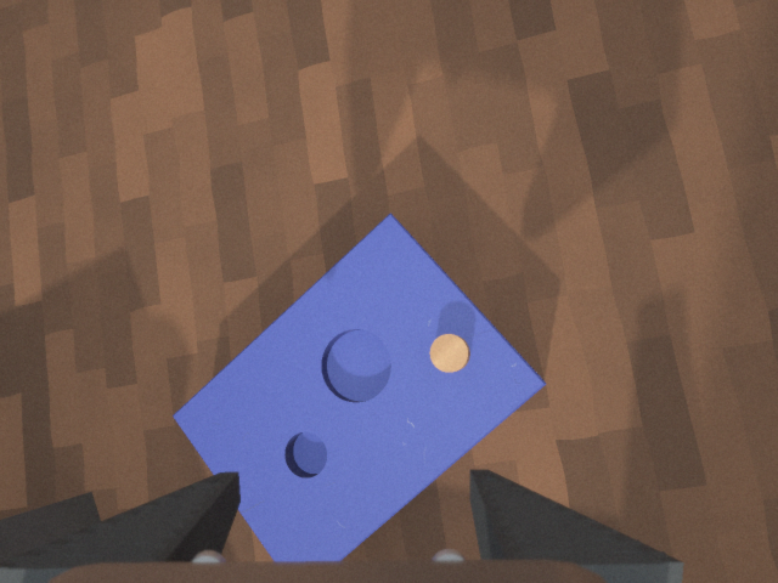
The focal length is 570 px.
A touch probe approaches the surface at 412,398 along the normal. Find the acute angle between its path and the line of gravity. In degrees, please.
0
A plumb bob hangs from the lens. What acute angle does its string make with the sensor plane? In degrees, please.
75
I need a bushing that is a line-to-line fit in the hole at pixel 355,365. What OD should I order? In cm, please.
2
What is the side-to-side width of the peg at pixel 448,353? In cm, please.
1
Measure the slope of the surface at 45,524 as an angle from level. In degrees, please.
90
